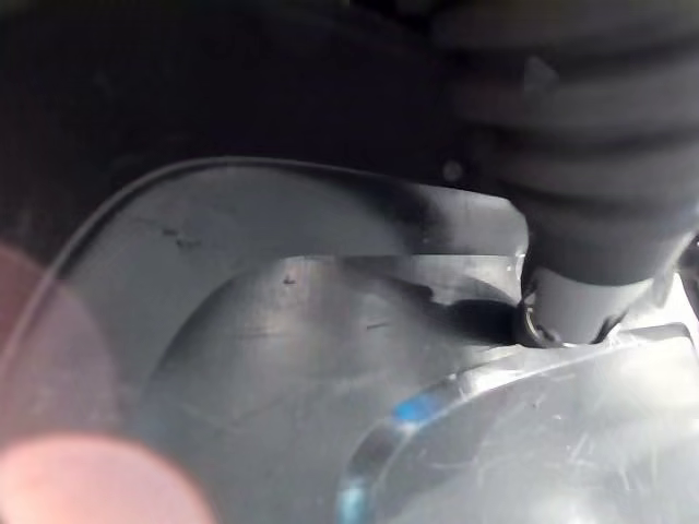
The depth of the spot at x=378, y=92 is 4.1in.
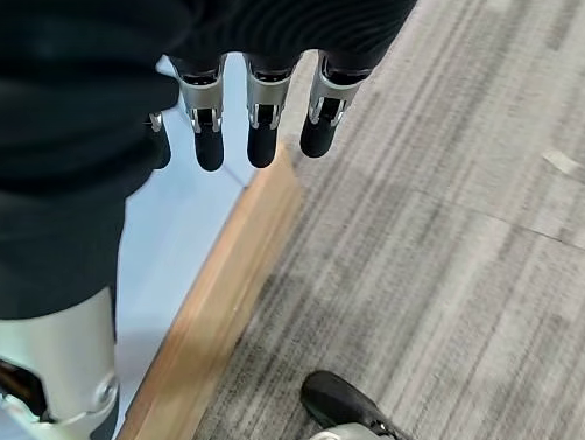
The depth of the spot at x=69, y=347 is 2.6in.
